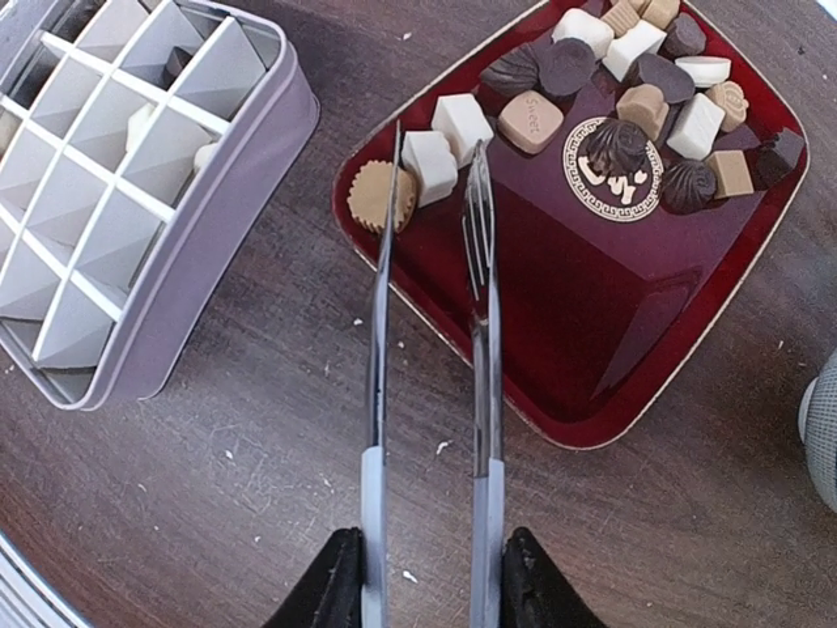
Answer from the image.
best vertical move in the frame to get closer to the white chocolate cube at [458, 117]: up
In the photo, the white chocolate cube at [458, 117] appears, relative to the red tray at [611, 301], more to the left.
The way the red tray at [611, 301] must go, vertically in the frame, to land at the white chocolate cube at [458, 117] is up.
